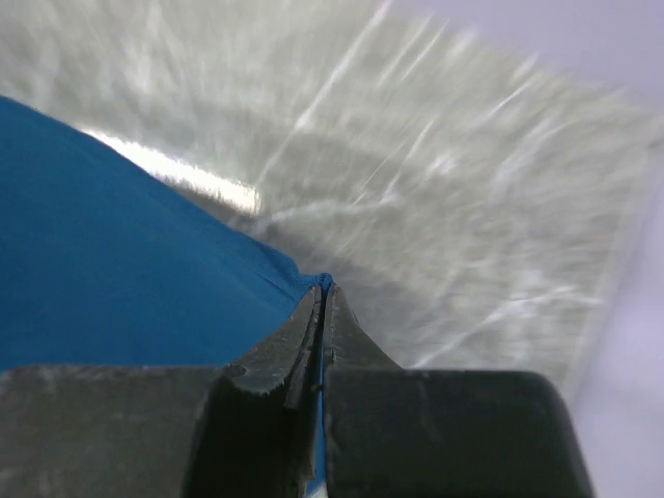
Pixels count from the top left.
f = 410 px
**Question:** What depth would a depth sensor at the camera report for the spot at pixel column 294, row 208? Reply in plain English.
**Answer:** 0.430 meters from the camera.

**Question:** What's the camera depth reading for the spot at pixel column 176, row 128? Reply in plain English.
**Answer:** I'd say 0.428 meters.

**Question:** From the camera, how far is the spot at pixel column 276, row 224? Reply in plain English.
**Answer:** Around 0.430 meters.

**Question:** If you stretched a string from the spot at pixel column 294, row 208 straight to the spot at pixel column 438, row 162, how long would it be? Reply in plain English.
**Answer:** They're about 0.161 meters apart.

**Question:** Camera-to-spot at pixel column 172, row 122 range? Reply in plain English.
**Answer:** The depth is 0.428 meters.

